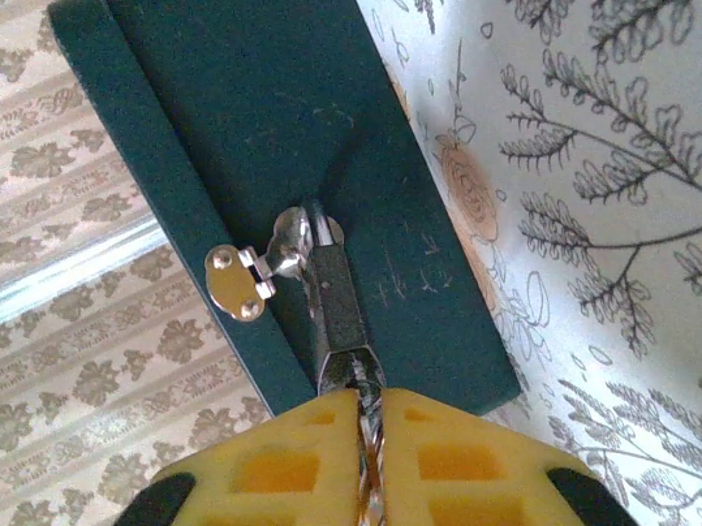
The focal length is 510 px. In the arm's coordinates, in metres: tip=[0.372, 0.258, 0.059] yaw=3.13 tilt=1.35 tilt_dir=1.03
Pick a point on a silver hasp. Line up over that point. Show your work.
Silver hasp: pixel (240, 281)
Going straight down, the gripper lands at: (583, 311)
Error right in the picture ≈ -0.038 m
Error up in the picture ≈ -0.035 m, ignoring height (the point only appears above the landing spot because of the viewpoint)
Picture right, in the arm's axes = (cos(yaw), sin(yaw)) = (cos(3.13), sin(3.13)) = (-1.000, 0.012)
Picture up, in the arm's axes = (-sin(yaw), cos(yaw)) = (-0.012, -1.000)
Move = error right × picture right + error up × picture up = -0.038 × (-1.000, 0.012) + (-0.035) × (-0.012, -1.000) = (0.038, 0.035) m
New position = tip + move = (0.372, 0.258) + (0.038, 0.035) = (0.410, 0.293) m
Length of the move = √(0.038² + 0.035²) = 0.052 m
Lined up already (within 0.02 m)? 0.052 ≥ 0.02, so no
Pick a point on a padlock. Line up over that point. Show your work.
Padlock: pixel (337, 296)
Going straight down, the gripper lands at: (583, 311)
Error right in the picture ≈ -0.023 m
Error up in the picture ≈ -0.012 m, ignoring height (the point only appears above the landing spot because of the viewpoint)
Picture right, in the arm's axes = (cos(yaw), sin(yaw)) = (cos(3.13), sin(3.13)) = (-1.000, 0.012)
Picture up, in the arm's axes = (-sin(yaw), cos(yaw)) = (-0.012, -1.000)
Move = error right × picture right + error up × picture up = -0.023 × (-1.000, 0.012) + (-0.012) × (-0.012, -1.000) = (0.023, 0.012) m
New position = tip + move = (0.372, 0.258) + (0.023, 0.012) = (0.395, 0.270) m
Length of the move = √(0.023² + 0.012²) = 0.026 m
Lined up already (within 0.02 m)? 0.026 ≥ 0.02, so no
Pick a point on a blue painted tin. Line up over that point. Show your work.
Blue painted tin: pixel (281, 107)
Going straight down, the gripper lands at: (583, 311)
Error right in the picture ≈ -0.076 m
Error up in the picture ≈ -0.036 m, ignoring height (the point only appears above the landing spot because of the viewpoint)
Picture right, in the arm's axes = (cos(yaw), sin(yaw)) = (cos(3.13), sin(3.13)) = (-1.000, 0.012)
Picture up, in the arm's axes = (-sin(yaw), cos(yaw)) = (-0.012, -1.000)
Move = error right × picture right + error up × picture up = -0.076 × (-1.000, 0.012) + (-0.036) × (-0.012, -1.000) = (0.076, 0.035) m
New position = tip + move = (0.372, 0.258) + (0.076, 0.035) = (0.448, 0.293) m
Length of the move = √(0.076² + 0.035²) = 0.084 m
Lined up already (within 0.02 m)? 0.084 ≥ 0.02, so no
